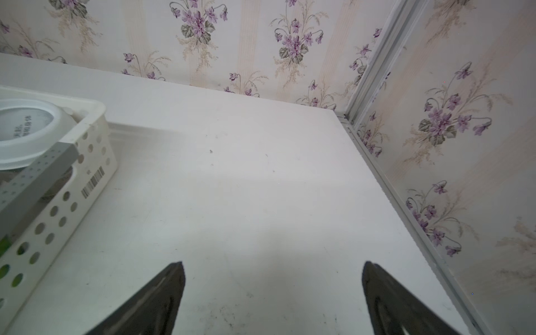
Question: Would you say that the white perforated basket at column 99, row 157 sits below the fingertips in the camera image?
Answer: No.

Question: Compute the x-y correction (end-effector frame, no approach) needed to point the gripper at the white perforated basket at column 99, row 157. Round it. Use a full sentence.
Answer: Pointing the fingers straight at the white perforated basket at column 99, row 157 calls for a shift of 18 centimetres left and 1 centimetre up.

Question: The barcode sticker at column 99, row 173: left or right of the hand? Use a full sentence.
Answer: For alignment with the barcode sticker at column 99, row 173, the direction of travel is left.

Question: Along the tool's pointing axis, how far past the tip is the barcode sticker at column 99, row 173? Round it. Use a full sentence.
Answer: Projected onto the approach axis, the distance from the fingertips to the barcode sticker at column 99, row 173 comes to 11 centimetres.

